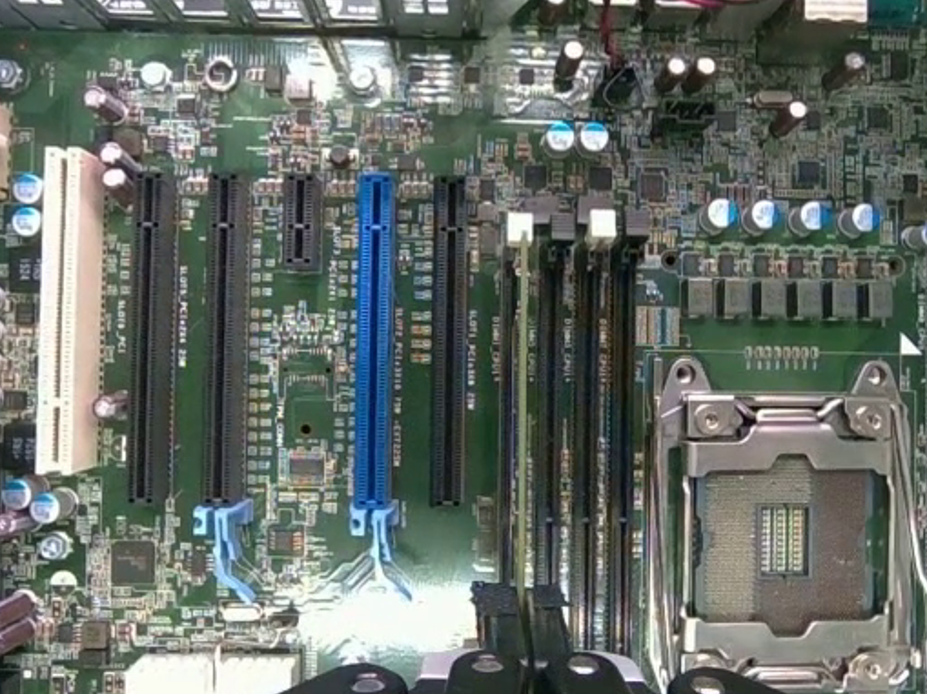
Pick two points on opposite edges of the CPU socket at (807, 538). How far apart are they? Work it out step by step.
Physical span ≈ 7.8 cm
Endpoints: (648, 536), (917, 541)
Apparent span = sqrt((917 - 648)^2 + (541 - 536)^2) = 269 px
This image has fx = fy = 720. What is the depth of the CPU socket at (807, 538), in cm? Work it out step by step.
Distance = focal length * physical span / apparent span = 720 * 7.8 / 269 = 20.9 cm
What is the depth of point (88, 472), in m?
0.199
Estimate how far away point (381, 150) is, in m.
0.205
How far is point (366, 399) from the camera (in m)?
0.197
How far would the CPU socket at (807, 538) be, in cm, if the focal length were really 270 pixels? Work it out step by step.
Distance = focal length * physical span / apparent span = 270 * 7.8 / 269 = 7.8 cm
